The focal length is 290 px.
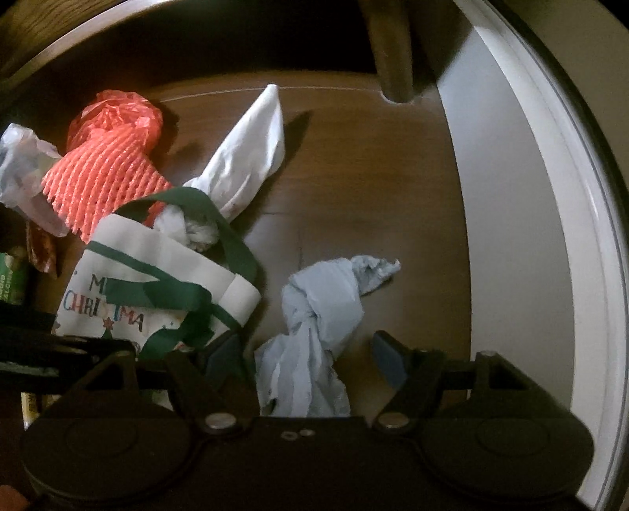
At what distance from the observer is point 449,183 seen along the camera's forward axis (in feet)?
0.685

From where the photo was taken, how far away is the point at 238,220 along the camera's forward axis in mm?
208

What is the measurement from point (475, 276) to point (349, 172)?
4.83 inches

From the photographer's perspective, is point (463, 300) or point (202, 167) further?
point (202, 167)

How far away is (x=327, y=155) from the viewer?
222mm

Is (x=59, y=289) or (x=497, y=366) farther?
(x=59, y=289)

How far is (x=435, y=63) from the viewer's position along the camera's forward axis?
0.227 meters

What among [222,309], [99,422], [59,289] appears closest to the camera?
[99,422]

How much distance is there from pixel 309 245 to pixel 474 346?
0.450ft

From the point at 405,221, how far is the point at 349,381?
0.387 ft

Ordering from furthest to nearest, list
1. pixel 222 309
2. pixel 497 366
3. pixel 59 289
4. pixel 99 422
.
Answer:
1. pixel 59 289
2. pixel 222 309
3. pixel 497 366
4. pixel 99 422

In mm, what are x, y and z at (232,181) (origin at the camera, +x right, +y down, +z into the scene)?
(-48, -55, 181)

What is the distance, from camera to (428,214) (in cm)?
20.2

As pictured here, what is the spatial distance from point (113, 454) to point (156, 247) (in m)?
0.137

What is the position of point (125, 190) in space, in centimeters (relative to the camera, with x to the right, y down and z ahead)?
(-13.1, -5.4, 17.6)

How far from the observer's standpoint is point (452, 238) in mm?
196

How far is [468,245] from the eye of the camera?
7.64 inches

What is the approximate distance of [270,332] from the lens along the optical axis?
0.611ft

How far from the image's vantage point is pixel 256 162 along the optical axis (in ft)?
0.630

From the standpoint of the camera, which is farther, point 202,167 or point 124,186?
point 202,167

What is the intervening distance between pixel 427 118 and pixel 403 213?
4.24 inches

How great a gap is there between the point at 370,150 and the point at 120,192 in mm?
196

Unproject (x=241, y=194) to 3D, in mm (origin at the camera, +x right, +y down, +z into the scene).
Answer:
(-44, -47, 189)
